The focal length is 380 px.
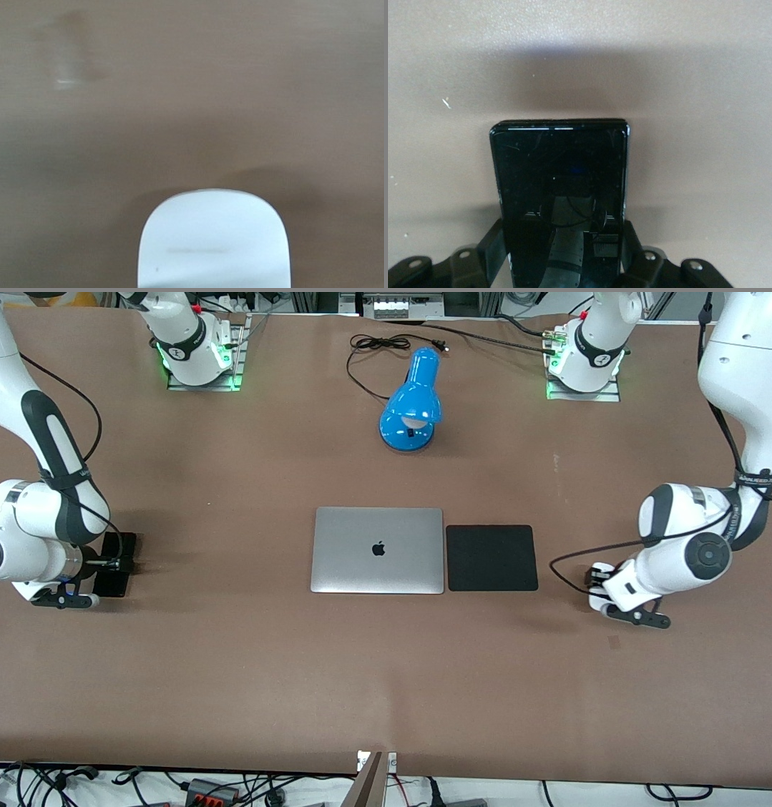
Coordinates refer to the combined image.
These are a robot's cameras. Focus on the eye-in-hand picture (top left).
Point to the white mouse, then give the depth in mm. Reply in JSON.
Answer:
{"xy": [213, 268], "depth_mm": 142}

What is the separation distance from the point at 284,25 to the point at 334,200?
0.274ft

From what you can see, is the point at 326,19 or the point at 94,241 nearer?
the point at 326,19

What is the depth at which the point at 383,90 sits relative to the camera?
166 millimetres

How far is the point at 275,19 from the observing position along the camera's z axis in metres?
0.17

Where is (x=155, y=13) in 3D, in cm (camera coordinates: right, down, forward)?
(-1.5, -5.5, 17.0)

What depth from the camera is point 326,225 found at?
0.582 feet

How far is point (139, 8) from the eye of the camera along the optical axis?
170mm

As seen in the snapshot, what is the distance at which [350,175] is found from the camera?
173 millimetres

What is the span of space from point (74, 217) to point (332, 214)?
12.3 cm

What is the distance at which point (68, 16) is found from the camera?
0.569 ft

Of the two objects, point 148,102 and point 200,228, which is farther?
point 148,102

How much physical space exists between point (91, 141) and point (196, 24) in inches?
2.74

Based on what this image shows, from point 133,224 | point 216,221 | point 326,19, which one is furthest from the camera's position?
point 133,224

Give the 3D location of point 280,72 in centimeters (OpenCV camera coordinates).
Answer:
(3.9, -3.1, 16.9)

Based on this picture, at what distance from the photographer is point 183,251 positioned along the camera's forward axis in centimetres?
14.4

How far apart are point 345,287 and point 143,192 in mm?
112

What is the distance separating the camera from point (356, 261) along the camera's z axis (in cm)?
17.9
